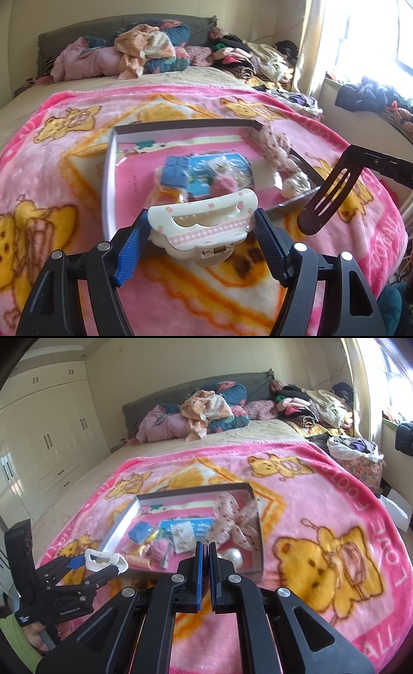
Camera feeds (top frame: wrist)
[INFO] straight-line distance the blue case at 176,172 to the pink pompom at 224,186: 2.2 inches
[INFO] direct distance the surface at 175,33–the surface at 163,303: 57.3 inches
[INFO] sensor-to-surface at 275,111 distance: 22.8 inches
[INFO] the surface at 175,33 depth from viewpoint: 40.0 inches
